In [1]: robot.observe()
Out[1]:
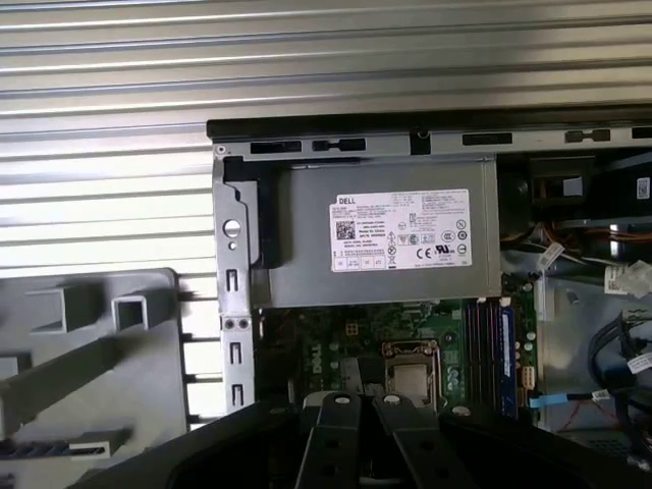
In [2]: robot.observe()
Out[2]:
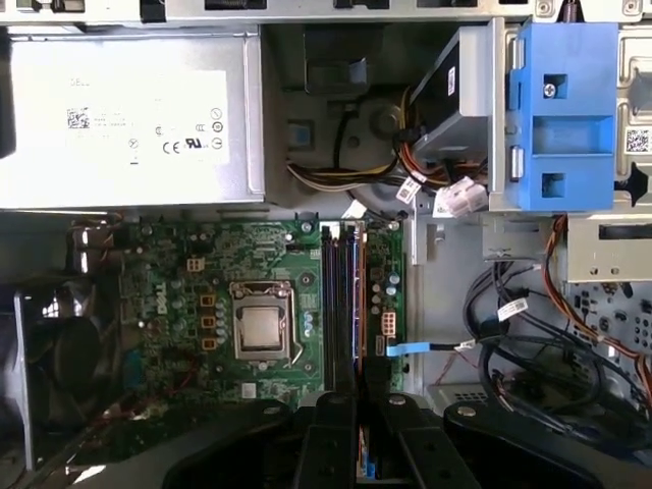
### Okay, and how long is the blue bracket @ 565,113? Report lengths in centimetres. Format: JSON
{"result_cm": 8.2}

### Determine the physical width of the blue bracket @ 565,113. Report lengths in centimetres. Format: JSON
{"result_cm": 4.5}

